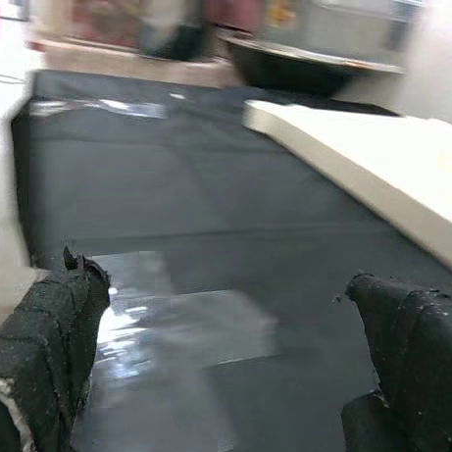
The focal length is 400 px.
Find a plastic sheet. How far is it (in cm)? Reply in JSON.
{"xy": [41, 108], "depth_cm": 51.3}
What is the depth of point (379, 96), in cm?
98.8
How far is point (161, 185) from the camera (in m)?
0.381
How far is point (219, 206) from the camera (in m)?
0.366
